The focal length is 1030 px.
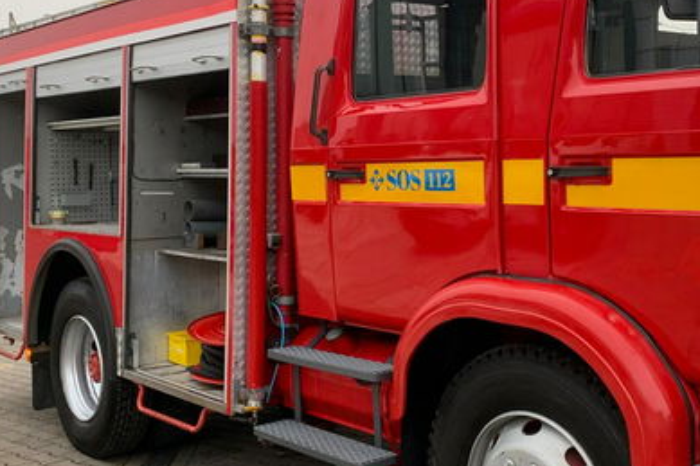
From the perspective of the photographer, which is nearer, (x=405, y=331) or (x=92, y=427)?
(x=405, y=331)

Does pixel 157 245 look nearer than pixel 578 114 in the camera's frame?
No

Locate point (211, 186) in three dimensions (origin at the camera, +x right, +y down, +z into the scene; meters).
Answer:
(-0.75, -0.25, 5.63)

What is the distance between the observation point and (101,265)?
5911 mm

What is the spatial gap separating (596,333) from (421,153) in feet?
3.68

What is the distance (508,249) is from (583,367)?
52 cm

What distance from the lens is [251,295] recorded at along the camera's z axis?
15.6 ft

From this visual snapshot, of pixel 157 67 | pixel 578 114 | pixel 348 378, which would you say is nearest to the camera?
pixel 578 114

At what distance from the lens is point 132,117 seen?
5.58 meters

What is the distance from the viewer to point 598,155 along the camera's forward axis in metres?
3.24

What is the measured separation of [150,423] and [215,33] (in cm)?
245

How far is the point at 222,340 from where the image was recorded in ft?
16.9

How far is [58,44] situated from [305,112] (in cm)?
247

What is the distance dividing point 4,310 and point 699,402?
5.96 m

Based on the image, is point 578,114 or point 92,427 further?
point 92,427

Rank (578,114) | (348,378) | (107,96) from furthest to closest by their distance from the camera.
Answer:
(107,96)
(348,378)
(578,114)

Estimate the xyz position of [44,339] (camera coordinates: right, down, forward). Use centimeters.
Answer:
(-196, 68, 678)

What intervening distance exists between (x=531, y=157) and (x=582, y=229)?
329 mm

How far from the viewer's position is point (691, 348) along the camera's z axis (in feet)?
9.76

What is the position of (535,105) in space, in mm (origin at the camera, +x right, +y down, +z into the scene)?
(631, -435, 3461)

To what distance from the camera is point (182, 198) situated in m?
5.78

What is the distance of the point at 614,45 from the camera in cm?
324

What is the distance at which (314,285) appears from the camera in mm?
4558
